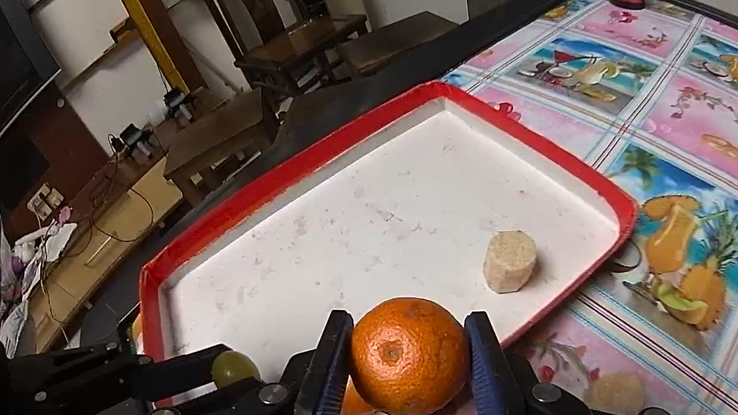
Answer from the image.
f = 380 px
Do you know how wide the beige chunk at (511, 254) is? 2.5 cm
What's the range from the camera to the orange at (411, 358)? 9.8 cm
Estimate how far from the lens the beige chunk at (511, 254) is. 18.9 cm
